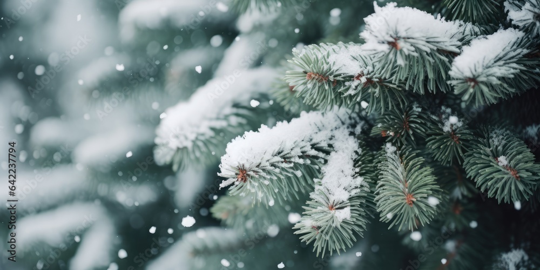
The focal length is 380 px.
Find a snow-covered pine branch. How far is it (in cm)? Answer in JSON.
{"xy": [281, 156], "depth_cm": 27.0}
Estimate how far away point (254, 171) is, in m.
0.256
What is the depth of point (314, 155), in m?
0.286
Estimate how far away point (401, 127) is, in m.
0.283
